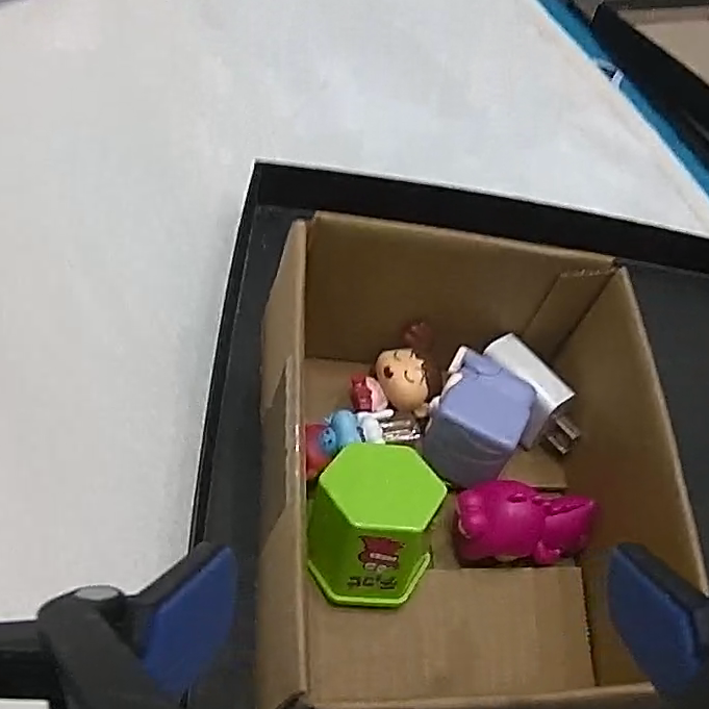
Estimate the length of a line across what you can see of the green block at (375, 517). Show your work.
Real size ~ 6.8 cm
Opposite edges: (371, 605), (380, 445)
Size in the image = sqrt((380 - 371)**2 + (605 - 445)**2) = 160 px
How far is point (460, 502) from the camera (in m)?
0.340
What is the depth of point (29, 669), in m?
0.085
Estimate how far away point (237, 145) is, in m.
0.482
